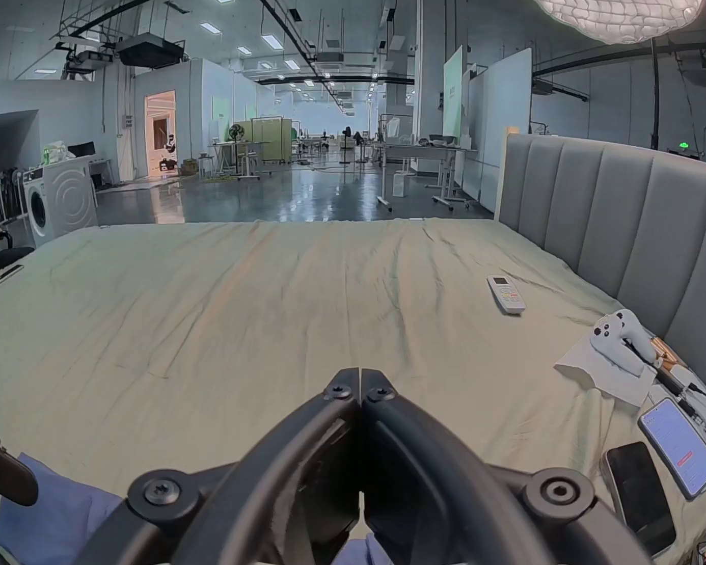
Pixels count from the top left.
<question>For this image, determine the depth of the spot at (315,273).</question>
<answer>0.7 meters.</answer>
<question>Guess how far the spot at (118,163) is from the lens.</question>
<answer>It's about 5.2 meters away.</answer>
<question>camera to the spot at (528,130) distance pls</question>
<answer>2.0 meters from the camera.</answer>
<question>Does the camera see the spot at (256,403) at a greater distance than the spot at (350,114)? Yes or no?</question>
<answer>No</answer>
